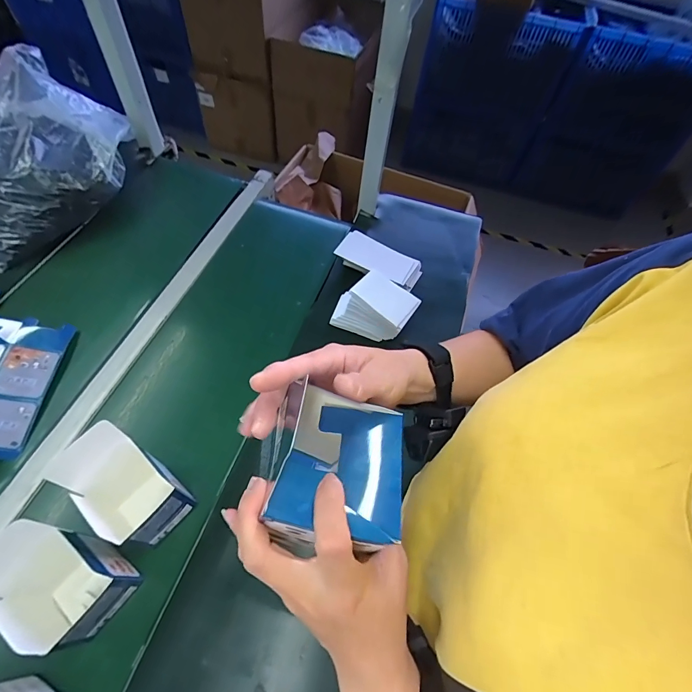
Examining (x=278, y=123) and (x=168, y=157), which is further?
(x=278, y=123)

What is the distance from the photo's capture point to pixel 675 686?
14.8 cm

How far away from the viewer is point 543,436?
223 mm

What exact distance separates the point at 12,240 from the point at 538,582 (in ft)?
3.065

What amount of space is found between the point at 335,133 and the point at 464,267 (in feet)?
3.250

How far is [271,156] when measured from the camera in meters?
1.848

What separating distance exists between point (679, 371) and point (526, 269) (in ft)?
5.583

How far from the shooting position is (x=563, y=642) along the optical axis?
17.5 centimetres

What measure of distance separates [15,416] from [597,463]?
74.4cm

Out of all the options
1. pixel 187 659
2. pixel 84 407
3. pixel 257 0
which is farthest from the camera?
pixel 257 0

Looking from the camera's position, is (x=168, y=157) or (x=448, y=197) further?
(x=448, y=197)

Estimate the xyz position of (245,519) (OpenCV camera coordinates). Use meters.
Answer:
(-0.059, 0.101, 0.218)

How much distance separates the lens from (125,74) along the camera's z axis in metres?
0.772

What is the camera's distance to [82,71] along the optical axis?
1.710 m

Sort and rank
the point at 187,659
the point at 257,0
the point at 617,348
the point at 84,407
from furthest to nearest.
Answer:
1. the point at 257,0
2. the point at 84,407
3. the point at 187,659
4. the point at 617,348

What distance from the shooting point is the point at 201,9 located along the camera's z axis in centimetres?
132.7

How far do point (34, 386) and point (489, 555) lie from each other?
0.695 meters

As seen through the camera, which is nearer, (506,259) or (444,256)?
(444,256)

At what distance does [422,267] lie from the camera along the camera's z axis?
79.5 centimetres

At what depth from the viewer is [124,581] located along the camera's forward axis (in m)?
0.444

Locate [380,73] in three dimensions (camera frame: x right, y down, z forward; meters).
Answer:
(0.056, -0.450, 0.620)

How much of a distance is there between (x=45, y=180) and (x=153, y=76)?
1408 mm

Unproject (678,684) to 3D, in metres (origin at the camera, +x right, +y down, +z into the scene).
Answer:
(0.131, 0.133, 0.148)
